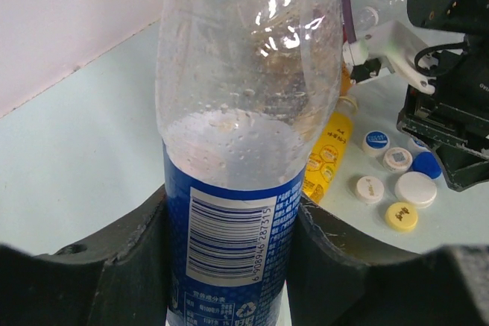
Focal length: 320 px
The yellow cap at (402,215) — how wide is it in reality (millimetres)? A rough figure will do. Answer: 31 mm
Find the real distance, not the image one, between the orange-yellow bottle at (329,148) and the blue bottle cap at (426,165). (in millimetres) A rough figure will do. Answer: 110 mm
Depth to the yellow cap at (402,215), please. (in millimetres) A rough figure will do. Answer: 332 mm
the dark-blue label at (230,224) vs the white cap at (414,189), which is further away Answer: The white cap
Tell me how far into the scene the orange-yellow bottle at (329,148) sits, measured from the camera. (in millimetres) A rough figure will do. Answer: 355 mm
